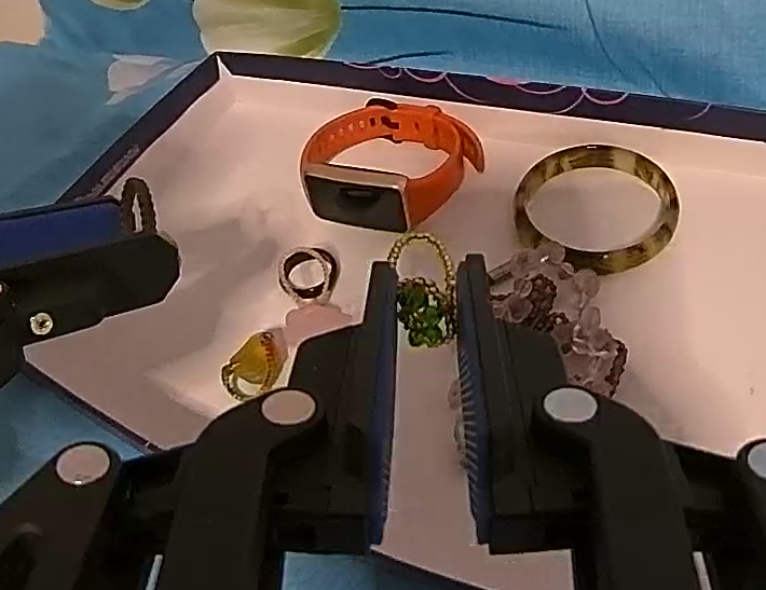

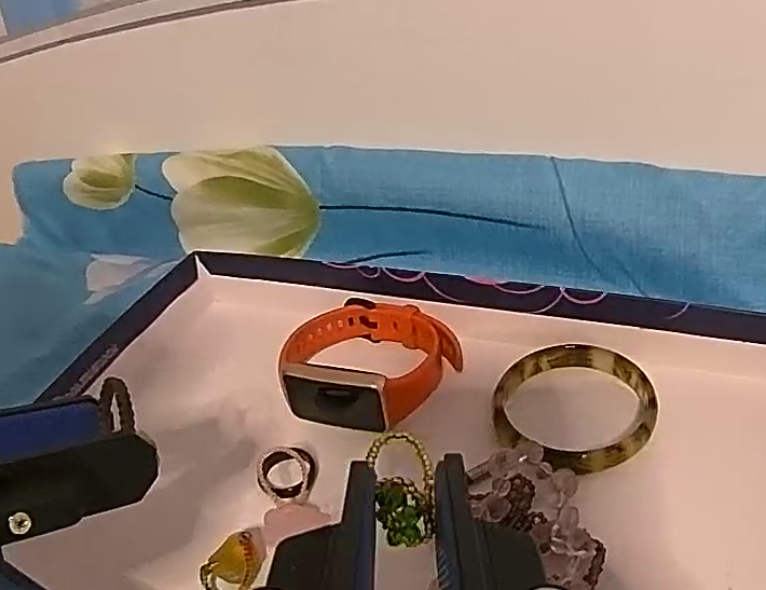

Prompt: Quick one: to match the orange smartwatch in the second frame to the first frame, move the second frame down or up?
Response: Up.

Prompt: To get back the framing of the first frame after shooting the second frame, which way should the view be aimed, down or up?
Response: Down.

